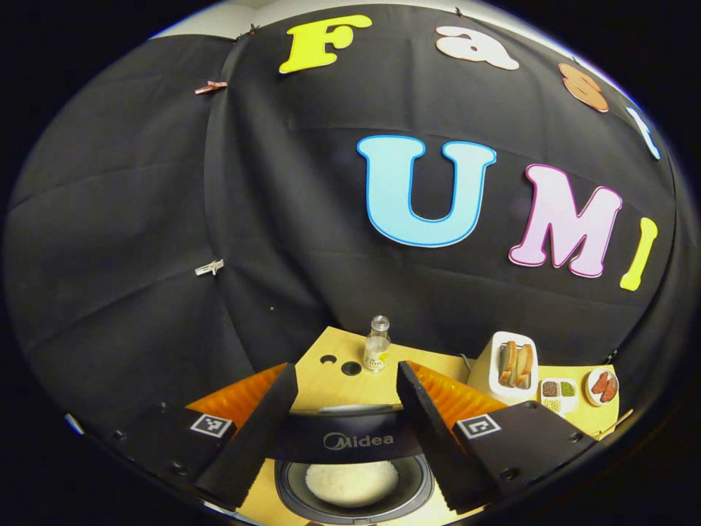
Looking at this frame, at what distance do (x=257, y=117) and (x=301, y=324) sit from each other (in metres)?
0.81

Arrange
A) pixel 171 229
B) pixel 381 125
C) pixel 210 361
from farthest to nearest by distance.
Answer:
pixel 210 361
pixel 171 229
pixel 381 125

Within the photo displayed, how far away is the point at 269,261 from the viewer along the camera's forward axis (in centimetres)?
71.6

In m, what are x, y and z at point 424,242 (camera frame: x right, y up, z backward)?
(0.182, 0.058, -0.551)

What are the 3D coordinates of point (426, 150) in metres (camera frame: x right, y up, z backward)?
(0.177, 0.300, -0.468)

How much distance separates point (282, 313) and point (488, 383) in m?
0.70

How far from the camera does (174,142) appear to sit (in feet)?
1.49

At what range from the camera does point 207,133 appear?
54.4 cm

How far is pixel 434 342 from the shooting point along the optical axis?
25.60 inches

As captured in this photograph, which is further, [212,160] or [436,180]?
[212,160]

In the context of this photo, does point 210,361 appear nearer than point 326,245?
No

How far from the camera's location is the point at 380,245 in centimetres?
59.6

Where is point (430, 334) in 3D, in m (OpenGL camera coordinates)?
(0.241, -0.242, -0.643)

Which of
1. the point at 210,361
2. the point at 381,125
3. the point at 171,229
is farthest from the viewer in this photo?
the point at 210,361

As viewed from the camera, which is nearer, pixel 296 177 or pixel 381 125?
pixel 381 125

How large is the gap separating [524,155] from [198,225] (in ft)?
3.14

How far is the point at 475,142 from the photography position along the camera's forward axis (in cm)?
41.8

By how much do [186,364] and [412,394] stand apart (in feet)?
2.93

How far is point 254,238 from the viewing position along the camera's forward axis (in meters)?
0.70

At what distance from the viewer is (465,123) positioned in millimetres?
405

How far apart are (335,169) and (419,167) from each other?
212mm

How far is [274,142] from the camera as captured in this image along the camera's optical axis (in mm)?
556

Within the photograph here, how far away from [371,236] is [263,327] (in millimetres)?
577
